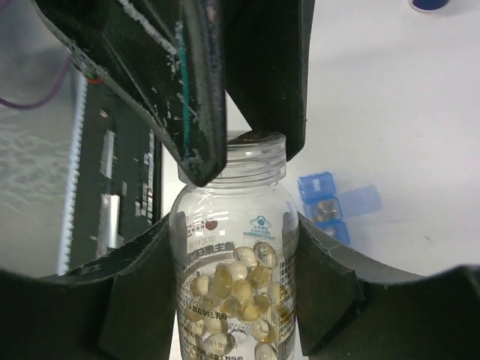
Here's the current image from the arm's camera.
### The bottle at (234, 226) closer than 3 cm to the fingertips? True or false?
false

